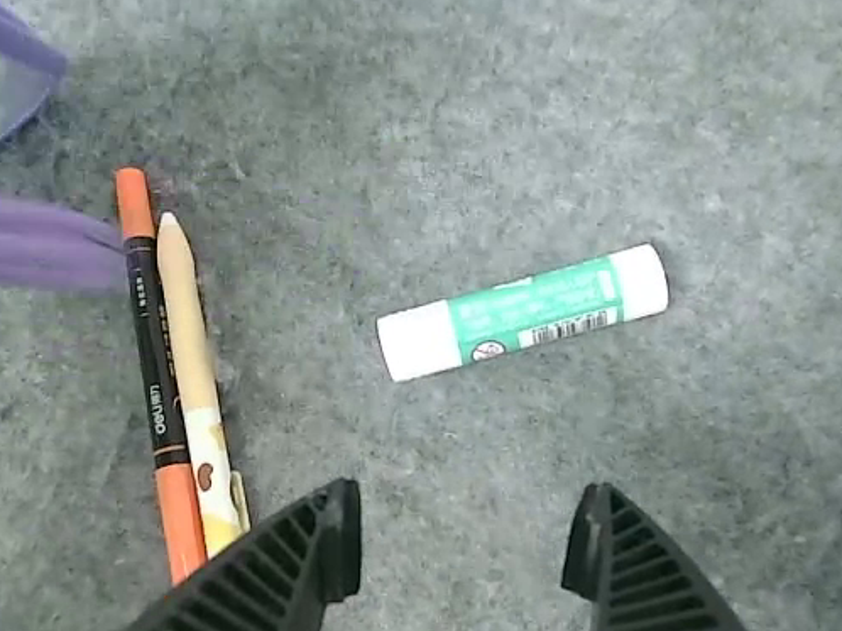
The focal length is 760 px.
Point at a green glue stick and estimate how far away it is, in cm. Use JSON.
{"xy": [619, 286], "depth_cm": 21.8}
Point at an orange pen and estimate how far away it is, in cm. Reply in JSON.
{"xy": [176, 489], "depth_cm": 22.7}
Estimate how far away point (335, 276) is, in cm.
24.5
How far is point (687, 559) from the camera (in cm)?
10.8
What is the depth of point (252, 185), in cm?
25.7
